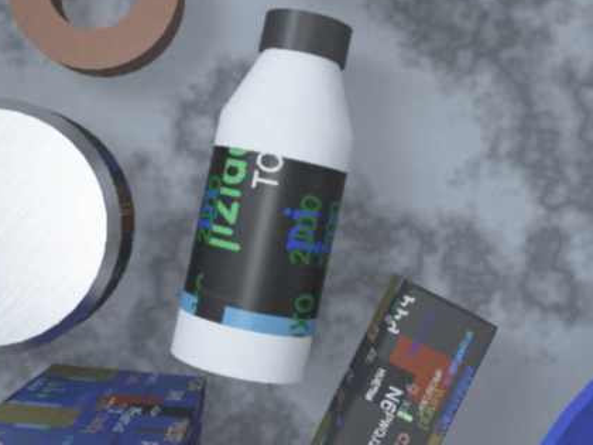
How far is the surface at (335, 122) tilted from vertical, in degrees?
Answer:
41
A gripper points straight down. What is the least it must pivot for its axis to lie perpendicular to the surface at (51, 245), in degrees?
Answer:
0
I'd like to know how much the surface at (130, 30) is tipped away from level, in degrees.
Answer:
0
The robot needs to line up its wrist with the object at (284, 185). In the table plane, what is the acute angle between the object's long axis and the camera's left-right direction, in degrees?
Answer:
78
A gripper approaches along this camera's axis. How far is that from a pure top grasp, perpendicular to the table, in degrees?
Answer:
2
